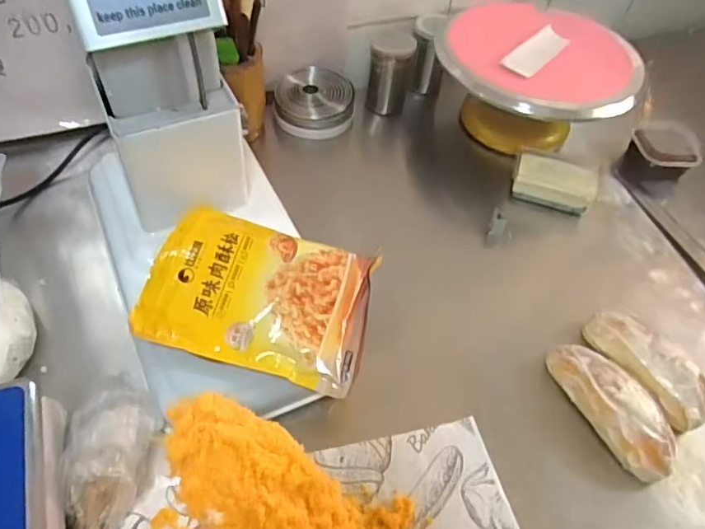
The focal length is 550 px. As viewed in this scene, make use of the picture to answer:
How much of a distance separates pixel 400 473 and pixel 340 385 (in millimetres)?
105

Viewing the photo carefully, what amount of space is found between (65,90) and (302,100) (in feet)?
1.090

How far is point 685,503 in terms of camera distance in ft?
1.795

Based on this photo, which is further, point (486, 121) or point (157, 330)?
point (486, 121)

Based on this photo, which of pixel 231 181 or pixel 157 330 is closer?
pixel 157 330

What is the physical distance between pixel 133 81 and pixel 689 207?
0.760 metres

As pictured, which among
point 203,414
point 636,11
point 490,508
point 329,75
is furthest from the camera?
point 636,11

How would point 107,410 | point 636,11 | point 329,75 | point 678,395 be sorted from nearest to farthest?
point 107,410
point 678,395
point 329,75
point 636,11

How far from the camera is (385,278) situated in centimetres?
88.2

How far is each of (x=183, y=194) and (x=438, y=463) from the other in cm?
39.4

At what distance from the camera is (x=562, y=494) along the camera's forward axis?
0.544m

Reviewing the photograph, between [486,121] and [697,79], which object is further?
[697,79]

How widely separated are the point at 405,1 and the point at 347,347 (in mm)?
619

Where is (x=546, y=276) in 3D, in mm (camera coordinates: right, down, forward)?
(279, 17, 811)

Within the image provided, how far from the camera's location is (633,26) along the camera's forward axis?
1110 mm

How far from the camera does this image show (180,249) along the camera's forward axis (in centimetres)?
56.1

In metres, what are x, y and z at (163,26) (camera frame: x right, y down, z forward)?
(-0.169, -0.212, 0.487)

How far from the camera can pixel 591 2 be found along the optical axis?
1.018m

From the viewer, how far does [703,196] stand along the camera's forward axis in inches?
32.62

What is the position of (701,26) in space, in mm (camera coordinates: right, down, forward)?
(716, -489, 1173)

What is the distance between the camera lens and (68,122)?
0.761 m

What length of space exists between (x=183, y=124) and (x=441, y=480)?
43.5cm

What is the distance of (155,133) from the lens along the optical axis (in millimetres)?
544
